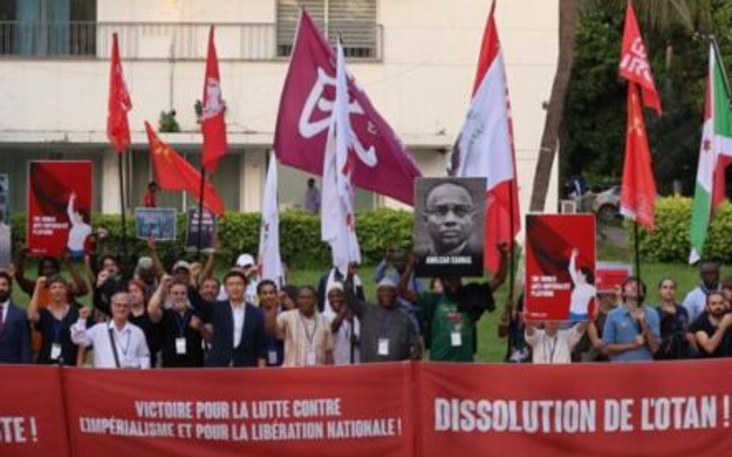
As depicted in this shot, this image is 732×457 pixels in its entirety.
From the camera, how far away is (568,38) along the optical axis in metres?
26.9

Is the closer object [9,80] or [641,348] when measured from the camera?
[641,348]

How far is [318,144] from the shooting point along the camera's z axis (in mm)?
14604

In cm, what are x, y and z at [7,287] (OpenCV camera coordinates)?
(-276, 46, 1284)

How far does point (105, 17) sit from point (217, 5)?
226 cm

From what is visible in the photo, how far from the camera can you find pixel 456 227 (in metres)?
13.5

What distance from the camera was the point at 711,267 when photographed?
1412 cm

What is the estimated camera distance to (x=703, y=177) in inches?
607

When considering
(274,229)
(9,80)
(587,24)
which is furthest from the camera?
(587,24)

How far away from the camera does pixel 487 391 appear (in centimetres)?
1232

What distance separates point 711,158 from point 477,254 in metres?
2.96

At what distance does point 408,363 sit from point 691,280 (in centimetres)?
1740

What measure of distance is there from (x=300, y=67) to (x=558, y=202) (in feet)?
75.9

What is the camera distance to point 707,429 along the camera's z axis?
494 inches

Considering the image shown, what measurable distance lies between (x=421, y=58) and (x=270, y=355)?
20.8 metres

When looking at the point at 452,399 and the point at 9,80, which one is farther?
the point at 9,80

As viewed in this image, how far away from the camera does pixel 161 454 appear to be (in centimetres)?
1232

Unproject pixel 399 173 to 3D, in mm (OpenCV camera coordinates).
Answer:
(285, -474, 14440)

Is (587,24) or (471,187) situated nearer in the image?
(471,187)

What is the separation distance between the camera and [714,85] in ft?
48.5

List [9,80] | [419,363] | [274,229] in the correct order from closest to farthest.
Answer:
[419,363] → [274,229] → [9,80]

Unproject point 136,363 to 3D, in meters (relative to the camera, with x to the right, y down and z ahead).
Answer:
(-1.74, 1.03, 12.79)

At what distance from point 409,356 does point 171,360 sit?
1.88 meters
